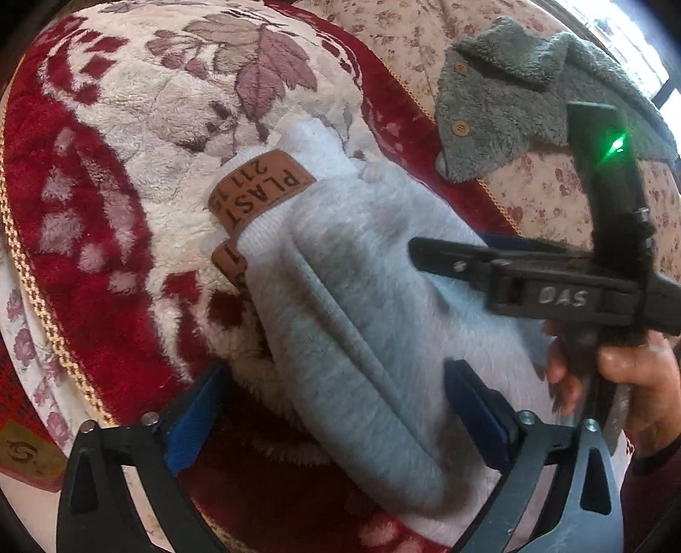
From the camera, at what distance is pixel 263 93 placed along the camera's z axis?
0.178m

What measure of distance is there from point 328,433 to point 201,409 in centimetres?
4.7

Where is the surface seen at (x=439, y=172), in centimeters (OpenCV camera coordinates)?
(15.4, -17.1, 35.2)

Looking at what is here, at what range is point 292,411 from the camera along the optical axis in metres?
0.108

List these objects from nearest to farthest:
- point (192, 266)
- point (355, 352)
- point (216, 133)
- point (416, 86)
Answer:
point (355, 352)
point (192, 266)
point (216, 133)
point (416, 86)

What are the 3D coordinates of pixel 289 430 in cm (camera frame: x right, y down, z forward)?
(-2.2, 6.6, 10.3)

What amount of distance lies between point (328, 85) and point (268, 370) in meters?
0.299

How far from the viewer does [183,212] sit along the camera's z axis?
0.471 ft

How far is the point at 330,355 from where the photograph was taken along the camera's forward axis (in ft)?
0.267

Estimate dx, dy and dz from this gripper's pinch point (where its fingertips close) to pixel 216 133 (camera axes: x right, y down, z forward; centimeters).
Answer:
(-9.4, -15.1, 2.9)

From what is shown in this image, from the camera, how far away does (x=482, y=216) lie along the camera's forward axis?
36.2cm

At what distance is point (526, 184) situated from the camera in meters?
0.337

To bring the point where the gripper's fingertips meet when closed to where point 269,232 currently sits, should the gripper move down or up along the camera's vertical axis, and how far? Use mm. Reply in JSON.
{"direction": "up", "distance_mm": 55}

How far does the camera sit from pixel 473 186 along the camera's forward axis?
355 mm

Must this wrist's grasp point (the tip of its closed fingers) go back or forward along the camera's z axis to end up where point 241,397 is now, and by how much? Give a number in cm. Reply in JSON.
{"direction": "back", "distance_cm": 2.6}

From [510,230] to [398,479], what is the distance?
0.424 metres

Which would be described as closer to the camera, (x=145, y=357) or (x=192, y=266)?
(x=145, y=357)

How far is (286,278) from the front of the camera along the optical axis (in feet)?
0.287

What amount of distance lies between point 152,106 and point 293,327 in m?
0.176

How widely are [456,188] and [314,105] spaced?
0.808 ft

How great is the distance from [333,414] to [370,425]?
0.50 inches

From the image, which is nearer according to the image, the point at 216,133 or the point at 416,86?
the point at 216,133

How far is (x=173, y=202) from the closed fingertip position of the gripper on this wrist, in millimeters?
142

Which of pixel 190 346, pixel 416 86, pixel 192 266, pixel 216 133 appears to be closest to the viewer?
pixel 190 346

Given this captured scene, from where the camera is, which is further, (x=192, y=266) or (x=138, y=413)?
(x=192, y=266)

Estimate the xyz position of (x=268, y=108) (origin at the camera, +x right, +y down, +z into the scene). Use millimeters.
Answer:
(-63, -158, 189)

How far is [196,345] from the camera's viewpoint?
10.9 centimetres
